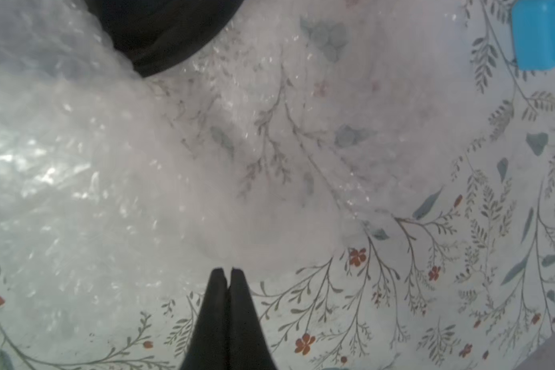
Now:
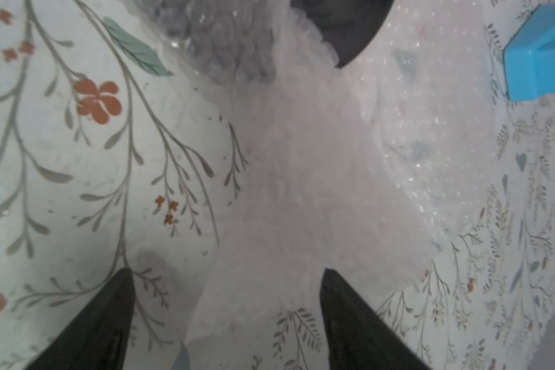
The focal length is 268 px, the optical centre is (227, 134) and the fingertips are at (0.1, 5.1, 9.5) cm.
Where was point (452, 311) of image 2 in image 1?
[403, 296]
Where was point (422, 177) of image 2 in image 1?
[352, 162]
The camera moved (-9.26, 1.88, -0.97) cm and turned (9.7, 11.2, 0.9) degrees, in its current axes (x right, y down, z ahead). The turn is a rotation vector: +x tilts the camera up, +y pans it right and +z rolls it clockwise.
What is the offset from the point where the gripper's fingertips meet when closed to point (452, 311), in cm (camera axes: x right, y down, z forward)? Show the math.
Same point in image 1: (403, 296)
Lens distortion: small
Corrected for the turn = (403, 296) rotated by (-9.7, -11.2, -0.9) degrees = (354, 340)
Disparity in x = 354 - 452 = -98 px
Pixels from centre = 354 - 227 = 127 px
Depth = (focal length * move right - pixels from centre * move ahead) / disparity = (268 * (-9.26) - 127 * (-0.97)) / (-98) = (-2481.68 - (-123.19)) / (-98) = -2358.49 / (-98) = 24.1 cm
Right of the camera: about 20.2 cm
Down from the camera: about 14.9 cm
Offset = (right, down, depth) - fingertips = (20.2, 14.9, 24.1) - (0.1, 5.1, 9.5) = (20.1, 9.8, 14.6) cm
Would closing now pinch that exact spot? no
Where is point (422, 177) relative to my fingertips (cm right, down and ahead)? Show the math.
Same point in image 1: (352, 162)
Lens distortion: small
Corrected for the turn = (352, 162) rotated by (-9.7, -11.2, -0.9) degrees = (296, 204)
Disparity in x = 296 - 422 = -126 px
Pixels from centre = 296 - 227 = 69 px
Depth = (focal length * move right - pixels from centre * move ahead) / disparity = (268 * (-9.26) - 69 * (-0.97)) / (-126) = (-2481.68 - (-66.93)) / (-126) = -2414.75 / (-126) = 19.2 cm
Right of the camera: about 14.0 cm
Down from the camera: about 2.9 cm
Offset = (right, down, depth) - fingertips = (14.0, 2.9, 19.2) - (0.1, 5.1, 9.5) = (13.9, -2.2, 9.7) cm
Would closing now pinch that exact spot? no
